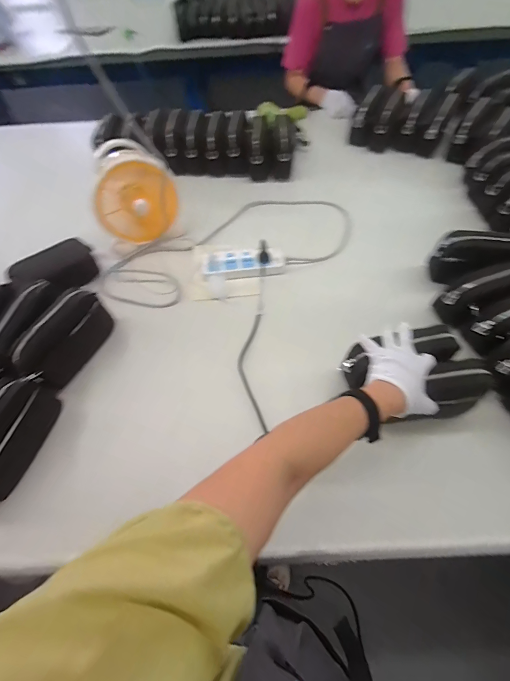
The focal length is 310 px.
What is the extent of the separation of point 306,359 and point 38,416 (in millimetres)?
551

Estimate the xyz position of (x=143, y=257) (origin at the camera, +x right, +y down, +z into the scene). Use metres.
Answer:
(-0.308, -0.230, 0.848)

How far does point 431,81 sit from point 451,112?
151.1cm

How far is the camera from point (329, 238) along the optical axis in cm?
83.1

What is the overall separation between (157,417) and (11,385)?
0.270 metres

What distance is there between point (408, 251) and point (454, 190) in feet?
1.126

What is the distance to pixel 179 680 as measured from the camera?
0.139m

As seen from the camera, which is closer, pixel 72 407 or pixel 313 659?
pixel 313 659

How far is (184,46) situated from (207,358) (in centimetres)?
240.5

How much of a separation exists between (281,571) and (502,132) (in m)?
1.538

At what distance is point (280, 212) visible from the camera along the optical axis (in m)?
0.859

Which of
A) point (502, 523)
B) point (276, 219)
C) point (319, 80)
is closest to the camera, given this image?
point (502, 523)

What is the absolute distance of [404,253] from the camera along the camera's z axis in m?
0.791

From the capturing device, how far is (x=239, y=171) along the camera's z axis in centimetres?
97.2

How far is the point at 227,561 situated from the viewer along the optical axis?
7.40 inches

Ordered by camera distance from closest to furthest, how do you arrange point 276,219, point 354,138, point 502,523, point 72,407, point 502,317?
1. point 502,523
2. point 502,317
3. point 72,407
4. point 276,219
5. point 354,138

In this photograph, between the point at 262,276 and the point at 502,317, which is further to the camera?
the point at 262,276

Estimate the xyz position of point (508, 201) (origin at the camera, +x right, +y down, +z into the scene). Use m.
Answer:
(0.610, -0.335, 0.741)

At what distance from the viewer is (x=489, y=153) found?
818 mm

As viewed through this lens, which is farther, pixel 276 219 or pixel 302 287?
pixel 276 219

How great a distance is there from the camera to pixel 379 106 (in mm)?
948

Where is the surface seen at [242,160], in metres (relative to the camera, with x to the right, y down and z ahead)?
(-0.039, -0.561, 0.956)

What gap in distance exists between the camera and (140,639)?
141 millimetres
